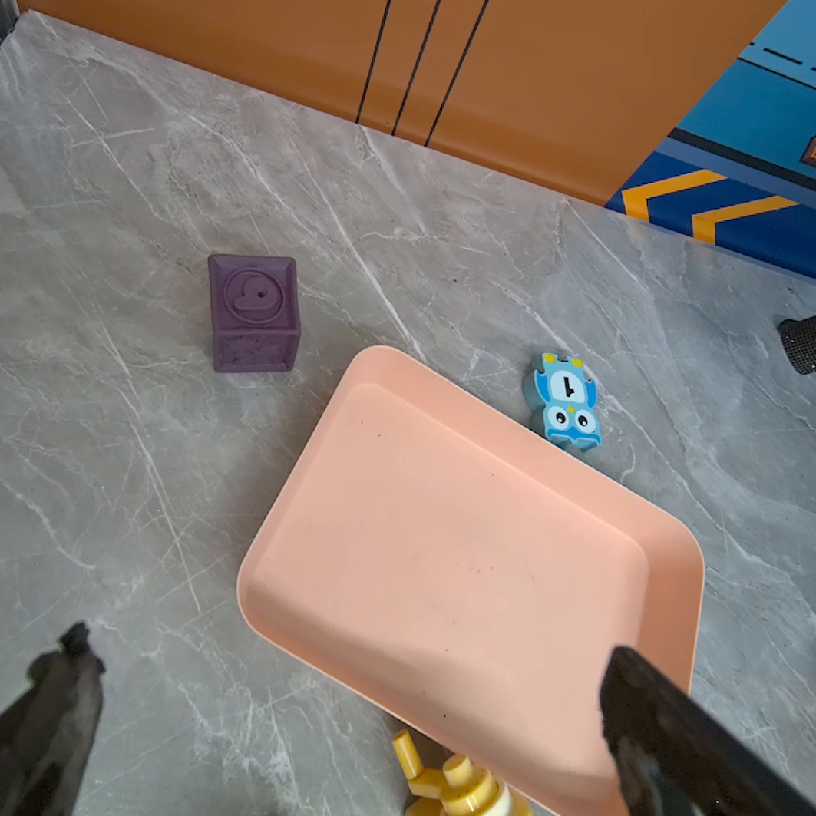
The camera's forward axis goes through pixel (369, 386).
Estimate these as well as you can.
To reach the small blue cartoon toy, what x, y, z offset in centimetres should be added to the fingertip position? Axes are the camera's: x right, y down, z forward.
Answer:
(15.5, -4.9, 30.0)
